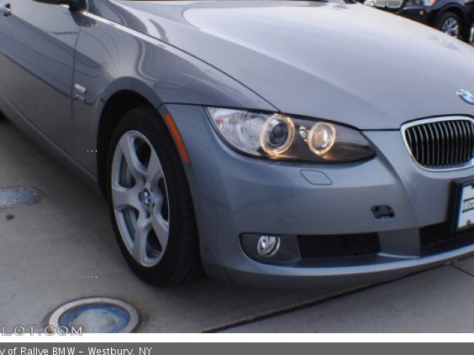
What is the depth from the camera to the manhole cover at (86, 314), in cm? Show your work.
Edges: (46, 318), (140, 318)
Physical span across the view ~ 34.9 cm
Apparent span = 140 - 46 = 94 px
Focal length ~ 680 px
Distance from the camera = focal length * physical span / apparent span = 680 * 34.9 / 94 = 252.5 cm
